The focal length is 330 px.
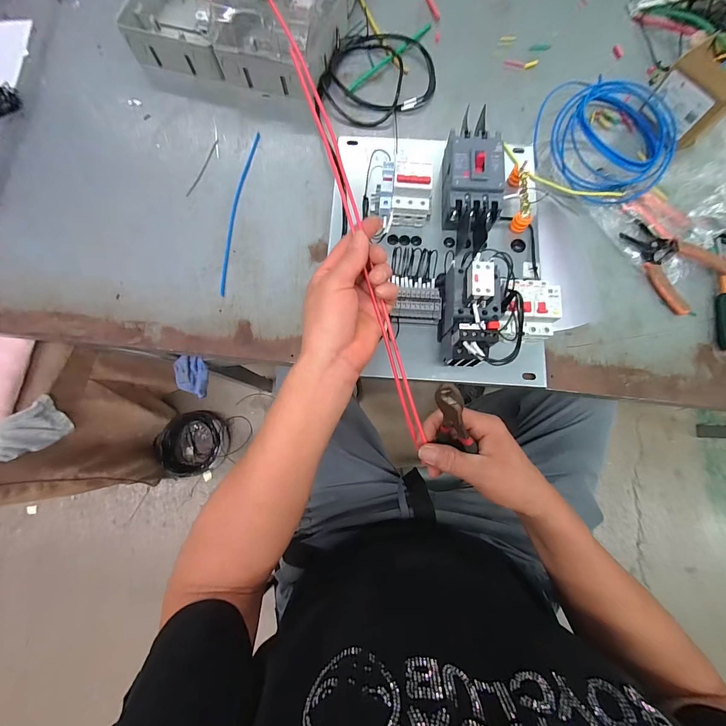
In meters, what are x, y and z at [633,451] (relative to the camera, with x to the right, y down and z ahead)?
(0.861, 0.281, 1.058)

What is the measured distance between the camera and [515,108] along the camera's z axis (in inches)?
22.71

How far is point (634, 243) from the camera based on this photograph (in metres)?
0.516

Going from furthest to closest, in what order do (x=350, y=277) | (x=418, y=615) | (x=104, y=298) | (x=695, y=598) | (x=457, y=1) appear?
(x=695, y=598), (x=457, y=1), (x=104, y=298), (x=418, y=615), (x=350, y=277)

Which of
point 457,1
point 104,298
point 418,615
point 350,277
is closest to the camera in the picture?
point 350,277

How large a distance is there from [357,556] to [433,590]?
0.102 m

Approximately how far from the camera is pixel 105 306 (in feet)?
1.691

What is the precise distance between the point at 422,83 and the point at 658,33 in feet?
1.426

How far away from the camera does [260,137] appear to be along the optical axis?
22.77 inches

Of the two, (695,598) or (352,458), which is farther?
(695,598)

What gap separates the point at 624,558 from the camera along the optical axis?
998mm

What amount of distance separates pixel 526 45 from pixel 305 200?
50.3 centimetres

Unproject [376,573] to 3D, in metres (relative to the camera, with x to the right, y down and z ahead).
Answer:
(0.017, 0.266, 0.419)

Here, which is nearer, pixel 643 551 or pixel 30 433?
pixel 30 433

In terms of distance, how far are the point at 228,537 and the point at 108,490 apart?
1038mm

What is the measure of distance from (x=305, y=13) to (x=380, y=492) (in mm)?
770

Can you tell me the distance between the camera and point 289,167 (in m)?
0.562

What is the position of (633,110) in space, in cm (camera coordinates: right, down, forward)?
(45.4, -42.3, 55.8)

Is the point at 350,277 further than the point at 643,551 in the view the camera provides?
No

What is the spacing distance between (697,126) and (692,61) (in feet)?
0.294

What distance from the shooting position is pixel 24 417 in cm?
63.4

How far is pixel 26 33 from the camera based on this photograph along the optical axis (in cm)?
63.3

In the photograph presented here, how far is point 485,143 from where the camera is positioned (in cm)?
47.4
